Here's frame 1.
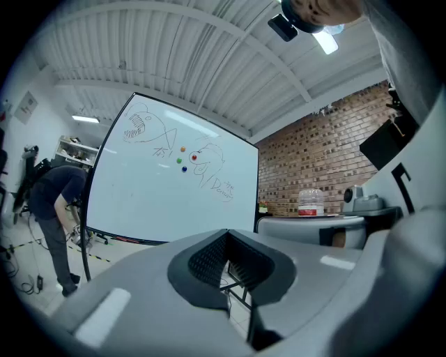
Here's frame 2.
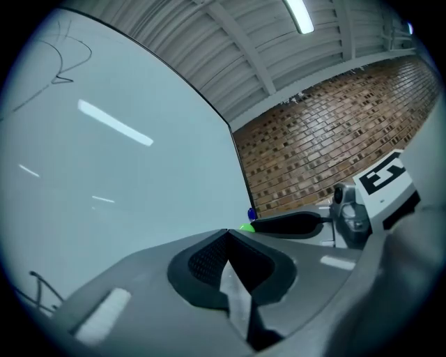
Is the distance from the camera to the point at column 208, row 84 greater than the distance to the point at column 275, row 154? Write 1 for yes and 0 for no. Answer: 1
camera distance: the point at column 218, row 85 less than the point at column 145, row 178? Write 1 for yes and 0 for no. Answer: 0
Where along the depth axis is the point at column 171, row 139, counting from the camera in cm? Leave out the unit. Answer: 12.3
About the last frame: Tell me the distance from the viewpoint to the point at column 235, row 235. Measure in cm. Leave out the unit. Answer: 8.9
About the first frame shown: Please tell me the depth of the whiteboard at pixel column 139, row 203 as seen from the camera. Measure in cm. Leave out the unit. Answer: 47.1
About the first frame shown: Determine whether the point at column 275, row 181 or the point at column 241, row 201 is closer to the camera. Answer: point at column 241, row 201
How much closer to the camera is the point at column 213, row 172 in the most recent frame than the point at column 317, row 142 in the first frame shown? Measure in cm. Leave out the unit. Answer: 86.8
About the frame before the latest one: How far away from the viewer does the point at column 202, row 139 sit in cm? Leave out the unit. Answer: 77.7
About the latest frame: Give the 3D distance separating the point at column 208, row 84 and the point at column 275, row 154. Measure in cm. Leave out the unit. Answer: 120.2
